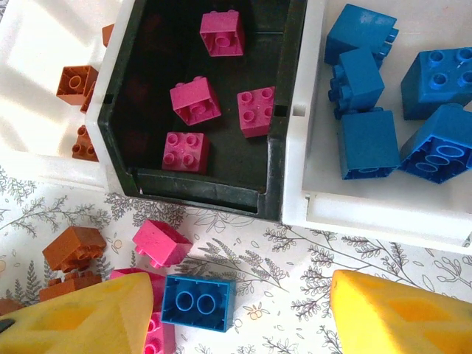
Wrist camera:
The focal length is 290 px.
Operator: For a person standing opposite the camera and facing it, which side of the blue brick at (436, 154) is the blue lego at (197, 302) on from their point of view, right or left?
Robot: right
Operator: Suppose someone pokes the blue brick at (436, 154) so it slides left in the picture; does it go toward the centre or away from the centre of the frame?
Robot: toward the centre
